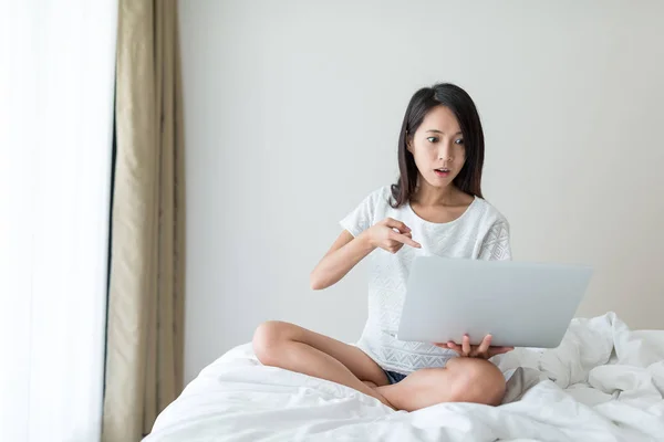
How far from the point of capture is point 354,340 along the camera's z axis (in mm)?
3168

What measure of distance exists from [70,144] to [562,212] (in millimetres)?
1999

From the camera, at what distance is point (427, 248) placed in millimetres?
1888

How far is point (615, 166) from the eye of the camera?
3.14m

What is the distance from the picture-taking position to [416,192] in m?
2.04

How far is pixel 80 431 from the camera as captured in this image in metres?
2.46

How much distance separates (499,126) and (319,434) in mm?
2138

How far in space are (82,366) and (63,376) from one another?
124 millimetres

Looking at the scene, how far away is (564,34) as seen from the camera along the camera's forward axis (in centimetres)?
311

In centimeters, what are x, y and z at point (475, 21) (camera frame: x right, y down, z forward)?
(60, -84, 311)

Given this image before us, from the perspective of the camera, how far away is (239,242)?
316 centimetres

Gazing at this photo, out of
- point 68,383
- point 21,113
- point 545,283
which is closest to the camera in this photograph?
point 545,283

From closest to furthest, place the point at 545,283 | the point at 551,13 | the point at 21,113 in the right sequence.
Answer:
1. the point at 545,283
2. the point at 21,113
3. the point at 551,13

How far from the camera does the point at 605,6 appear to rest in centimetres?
311

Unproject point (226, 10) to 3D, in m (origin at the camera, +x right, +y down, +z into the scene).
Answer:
(-0.45, -0.89, 3.12)

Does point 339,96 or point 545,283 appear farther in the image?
point 339,96

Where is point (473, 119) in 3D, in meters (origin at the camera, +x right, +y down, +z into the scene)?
(0.36, -0.26, 1.88)

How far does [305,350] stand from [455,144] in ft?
2.12

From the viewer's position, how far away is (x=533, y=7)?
3100 millimetres

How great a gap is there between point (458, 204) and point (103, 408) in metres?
1.48

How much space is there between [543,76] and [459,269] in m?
1.95

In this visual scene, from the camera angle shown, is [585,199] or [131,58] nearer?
[131,58]

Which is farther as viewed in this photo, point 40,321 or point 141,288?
point 141,288
